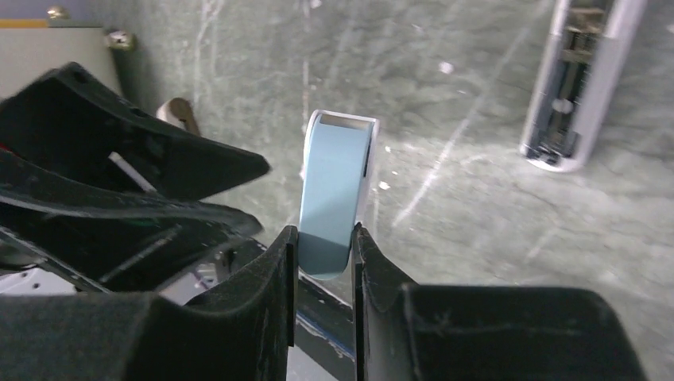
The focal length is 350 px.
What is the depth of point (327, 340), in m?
0.373
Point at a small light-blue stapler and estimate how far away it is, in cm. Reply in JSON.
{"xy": [334, 182], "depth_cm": 12.9}
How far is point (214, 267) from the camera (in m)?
0.480
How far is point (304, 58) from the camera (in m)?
0.273
